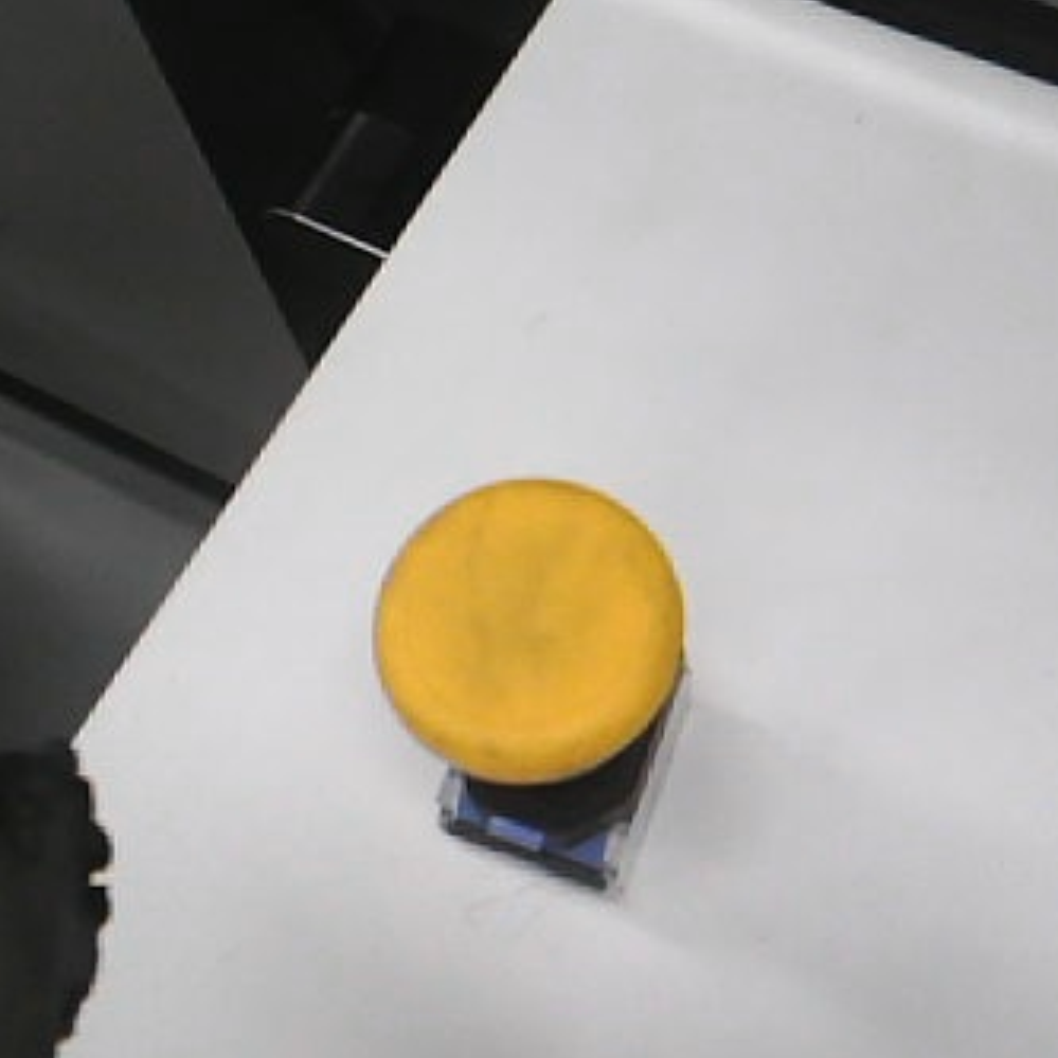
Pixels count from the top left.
Ignore everything else; how wide is the yellow button?
[a] 3.7 centimetres [b] 2.5 centimetres
Answer: [a] 3.7 centimetres
i need the depth for the yellow button
[a] 38.8 centimetres [b] 18.7 centimetres
Answer: [b] 18.7 centimetres
